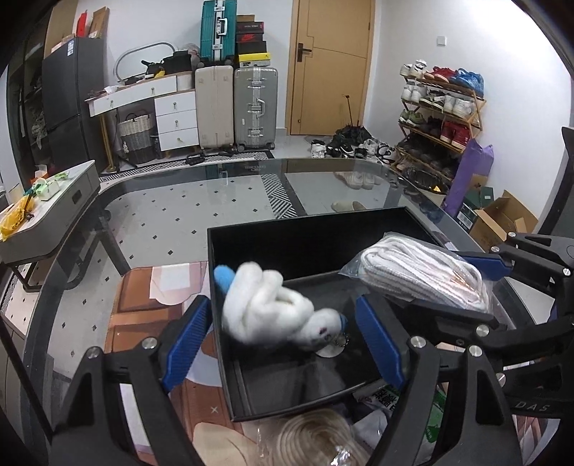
Checking: how far is point (317, 114) from my camera right now?
[1] 2116 millimeters
[2] 1256 millimeters

1

Work out how far the black box @ (309, 224) is from the camera's viewpoint.
[1] 163 millimeters
[2] 92 millimeters

1

Roughly how far is the printed mat @ (144, 312) from the white plush toy @ (273, 308) in the actual scene?
[1] 144 millimeters
[2] 100 millimeters

1

